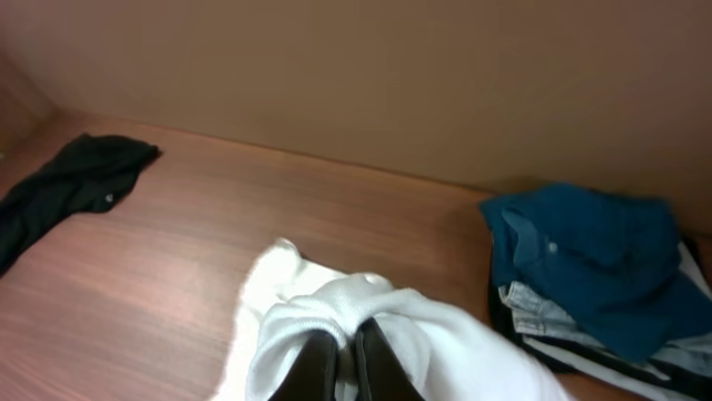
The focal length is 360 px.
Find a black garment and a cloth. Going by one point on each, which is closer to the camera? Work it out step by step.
Black garment: pixel (85, 179), depth ≈ 73.3 cm
Cloth: pixel (586, 243), depth ≈ 46.3 cm
Comparison: 46.3 < 73.3
Closer: cloth
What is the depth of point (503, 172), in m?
0.604
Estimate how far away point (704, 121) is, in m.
0.421
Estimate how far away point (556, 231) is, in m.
0.496
